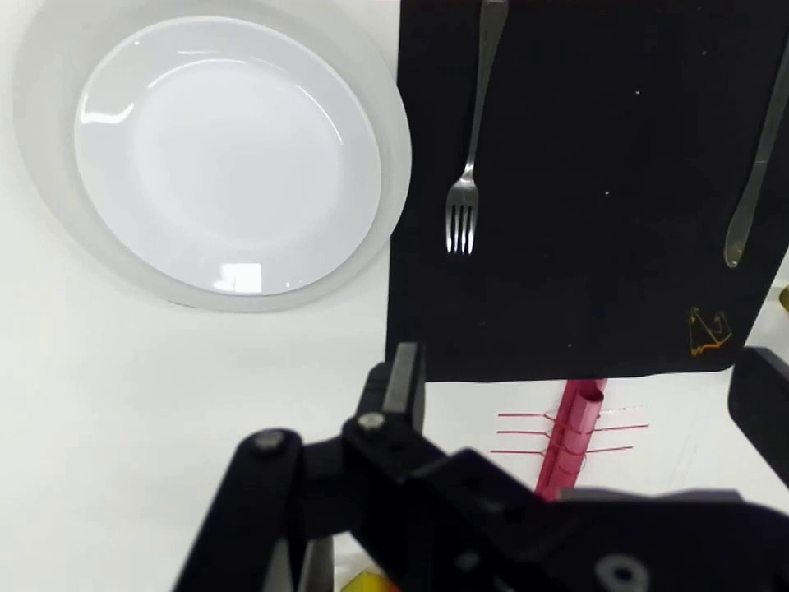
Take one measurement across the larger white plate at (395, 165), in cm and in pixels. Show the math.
Physical size ≈ 24.3 cm
Opposite edges: (22, 156), (410, 156)
Size in pixels = 410 − 22 = 388 px
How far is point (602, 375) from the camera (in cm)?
56.8
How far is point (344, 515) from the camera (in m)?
0.114
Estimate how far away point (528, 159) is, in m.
0.432
